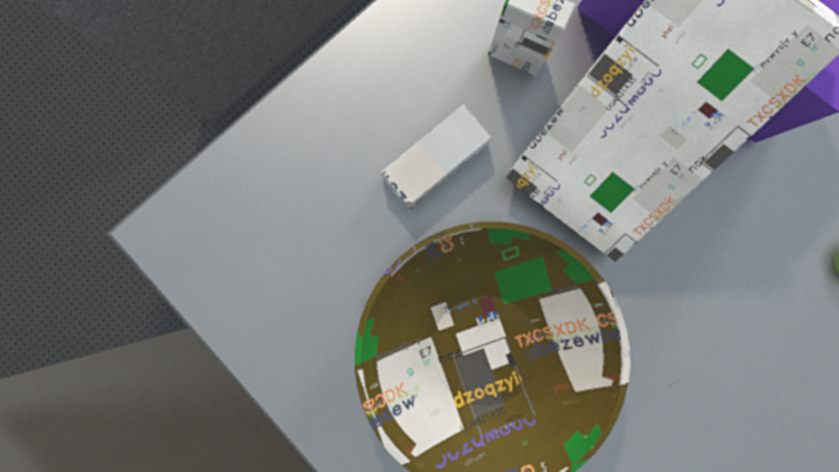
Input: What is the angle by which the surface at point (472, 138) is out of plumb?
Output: 90 deg.
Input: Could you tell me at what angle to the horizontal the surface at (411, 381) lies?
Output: 40 deg.
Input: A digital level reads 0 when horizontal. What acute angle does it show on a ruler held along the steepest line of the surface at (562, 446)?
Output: 47 deg.
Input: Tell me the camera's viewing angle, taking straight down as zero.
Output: 3 deg.
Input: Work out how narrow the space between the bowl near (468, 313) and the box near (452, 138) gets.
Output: 2.3 cm.
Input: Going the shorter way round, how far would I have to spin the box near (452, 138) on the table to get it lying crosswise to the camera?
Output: 40 deg.
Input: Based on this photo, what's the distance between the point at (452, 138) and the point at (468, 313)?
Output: 8.7 cm.
